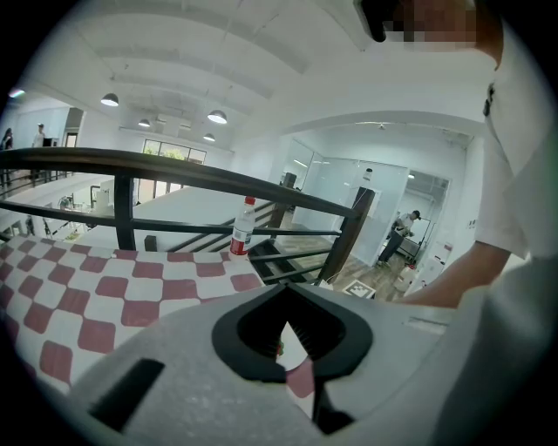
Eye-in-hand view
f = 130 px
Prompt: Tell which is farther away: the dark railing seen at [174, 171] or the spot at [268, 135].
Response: the spot at [268, 135]

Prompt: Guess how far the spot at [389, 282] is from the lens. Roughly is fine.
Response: 226cm

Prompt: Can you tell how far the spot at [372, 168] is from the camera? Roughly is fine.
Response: 298cm

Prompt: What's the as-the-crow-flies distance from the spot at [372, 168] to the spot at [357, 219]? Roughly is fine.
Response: 265cm

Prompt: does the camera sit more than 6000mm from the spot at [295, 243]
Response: no

